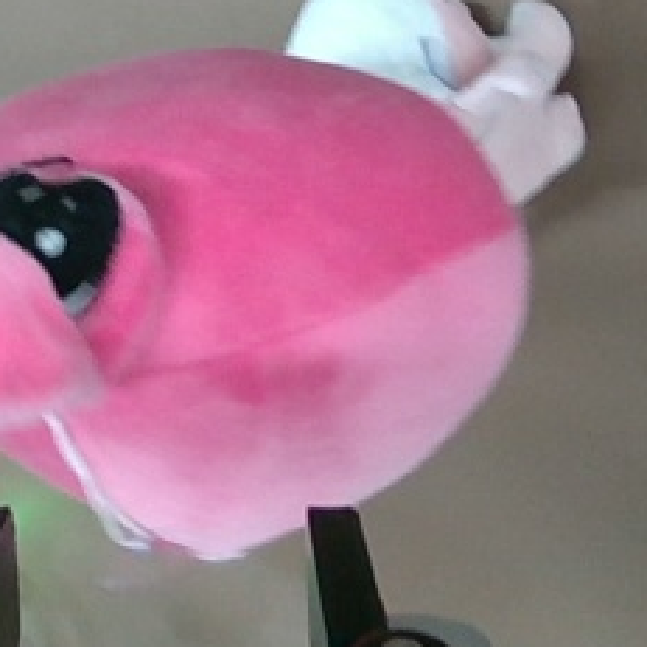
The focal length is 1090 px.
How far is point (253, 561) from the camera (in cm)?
83.5
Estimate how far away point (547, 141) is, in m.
0.582
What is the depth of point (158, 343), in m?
0.260
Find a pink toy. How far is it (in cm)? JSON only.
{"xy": [211, 281], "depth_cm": 26.5}
